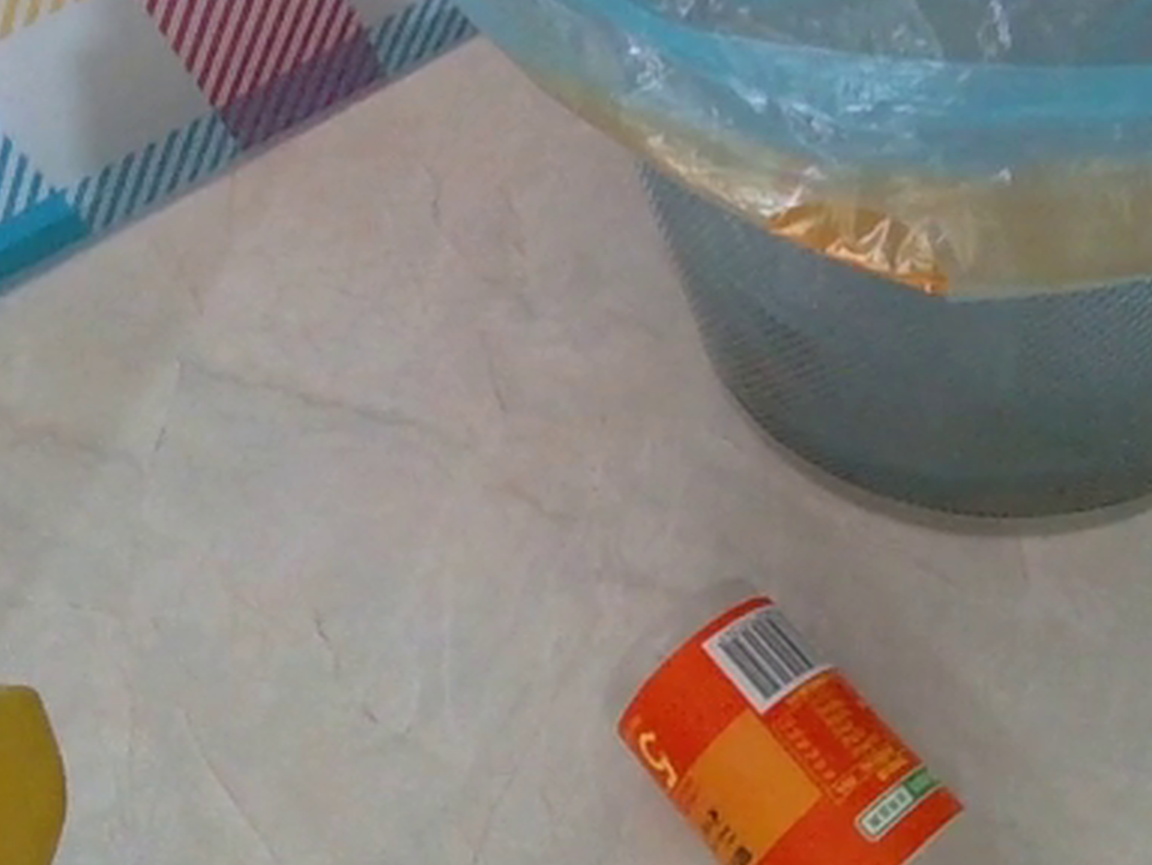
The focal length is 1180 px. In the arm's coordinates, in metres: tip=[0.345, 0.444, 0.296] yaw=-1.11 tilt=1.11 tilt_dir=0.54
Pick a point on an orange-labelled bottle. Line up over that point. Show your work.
Orange-labelled bottle: at (788, 776)
Spot straight below the gripper: below the image
Gap right in the image: about 0.003 m
Gap up in the image: about 0.054 m
Image right, in the arm's axes = (cos(yaw), sin(yaw)) = (cos(-1.11), sin(-1.11)) = (0.445, -0.896)
Image up, in the arm's axes = (-sin(yaw), cos(yaw)) = (0.896, 0.445)
Move = gap right * image right + gap up * image up = 0.003 * (0.445, -0.896) + 0.054 * (0.896, 0.445) = (0.050, 0.021) m
Target = tip + move = (0.345, 0.444) + (0.050, 0.021) = (0.395, 0.465) m
Length of the move = sqrt(0.050^2 + 0.021^2) = 0.054 m
Lined up to begin with (within 0.02 m)? 0.054 >= 0.02, so no
